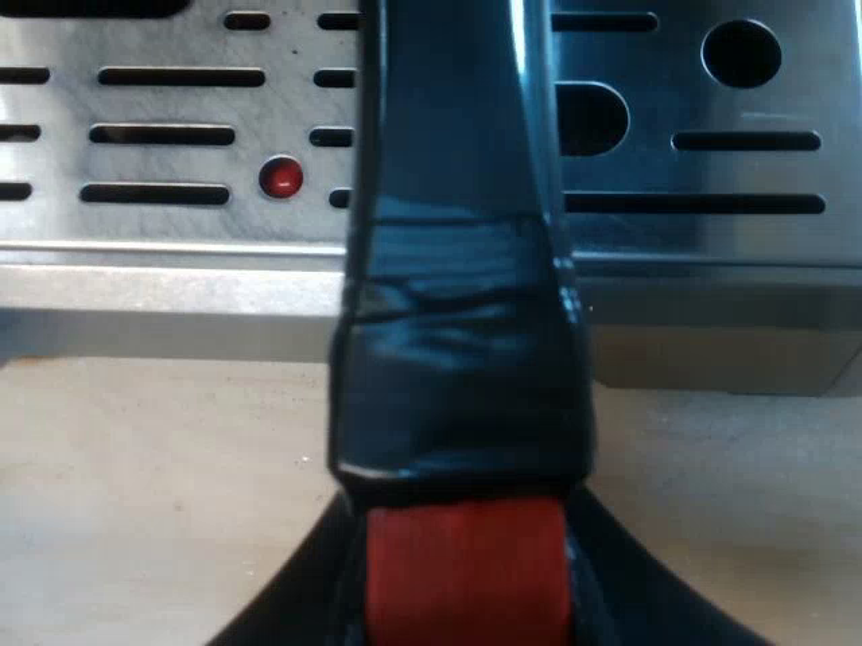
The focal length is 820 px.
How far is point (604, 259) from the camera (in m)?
0.20
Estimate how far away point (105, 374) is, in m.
0.26
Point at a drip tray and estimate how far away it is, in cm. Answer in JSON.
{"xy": [701, 202], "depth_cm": 19.9}
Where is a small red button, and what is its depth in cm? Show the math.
Pixel: (280, 176)
Edges: (260, 177), (302, 177)
Span in the image = 302 − 260 = 42 px
Physical span ≈ 1.0 cm
Depth = focal length × physical span / span in the image = 820 × 1.0 / 42 = 19.5 cm
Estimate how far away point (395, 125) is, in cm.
10.5
